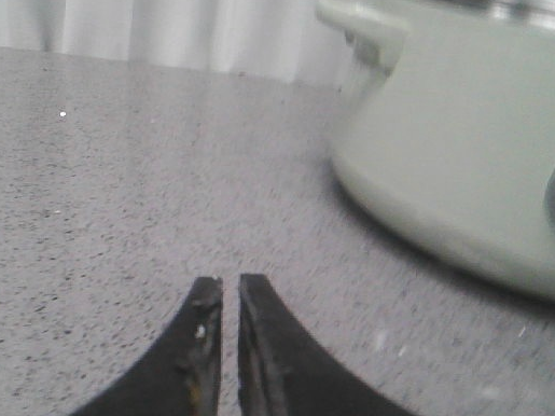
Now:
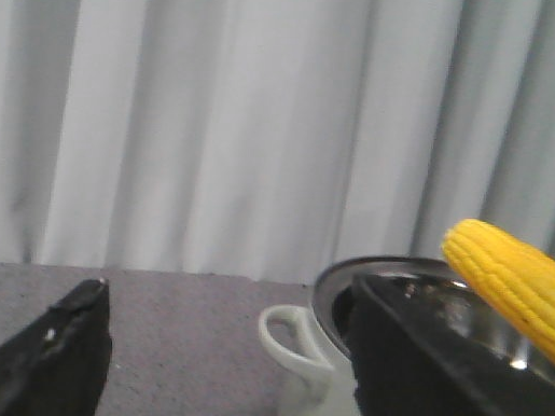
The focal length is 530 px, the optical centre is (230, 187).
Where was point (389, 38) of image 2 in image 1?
out of view
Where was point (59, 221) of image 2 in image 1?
[79, 4]
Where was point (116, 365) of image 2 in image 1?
[151, 121]
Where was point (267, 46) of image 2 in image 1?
out of view
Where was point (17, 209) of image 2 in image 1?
out of view
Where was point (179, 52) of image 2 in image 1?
out of view
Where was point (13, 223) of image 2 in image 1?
[30, 5]
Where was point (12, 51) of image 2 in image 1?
out of view
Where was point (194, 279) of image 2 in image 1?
[224, 76]
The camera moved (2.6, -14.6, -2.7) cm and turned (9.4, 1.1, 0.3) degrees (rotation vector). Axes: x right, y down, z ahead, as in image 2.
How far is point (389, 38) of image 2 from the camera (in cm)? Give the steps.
Match in image 1: out of view, so can't triangulate
Depth ≈ 64.6 cm
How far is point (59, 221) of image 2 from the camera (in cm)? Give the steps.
Match in image 1: (79, 4)
Lens distortion: small
With the camera's turn undone = (79, 4) rotated by (-9.4, -1.1, -0.3) degrees = (74, 97)
Parallax in y = 97 − 221 = -124 px
Pixels from centre = 97 − 187 = -90 px
Depth = (focal length × move down − pixels from centre × move ahead) ÷ parallax = (530 × (-14.6) − (-90) × (-2.7)) ÷ (-124) = (-7738 − 243) ÷ (-124) = -7981 ÷ (-124) = 64.4 cm
